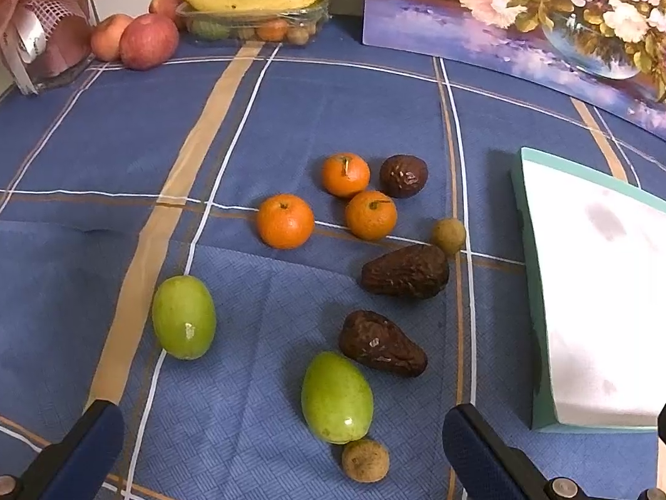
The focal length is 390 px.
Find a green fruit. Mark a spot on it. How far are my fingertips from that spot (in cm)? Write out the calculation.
Where the fingertips would meet: pixel (278, 390), depth ≈ 13.1 cm
Green fruit: pixel (337, 402), depth ≈ 19.3 cm
Forward = object depth - fingertip depth = 19.3 - 13.1 = 6.2 cm
Right of the fingertips ≈ 3.1 cm
Down from the fingertips ≈ 2.4 cm
Straight-line distance = √(forward² + right² + down²) = √(6.2² + 3.1² + 2.4²) = 7.3 cm
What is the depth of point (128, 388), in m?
0.233
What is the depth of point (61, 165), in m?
0.338
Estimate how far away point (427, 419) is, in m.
0.213
